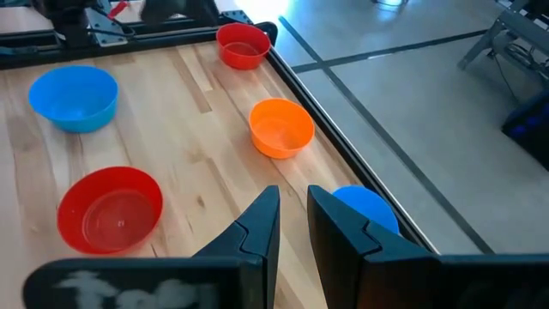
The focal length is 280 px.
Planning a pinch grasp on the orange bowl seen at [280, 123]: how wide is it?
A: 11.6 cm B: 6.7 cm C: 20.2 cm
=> A
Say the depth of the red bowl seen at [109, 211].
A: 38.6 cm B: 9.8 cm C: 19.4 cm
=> A
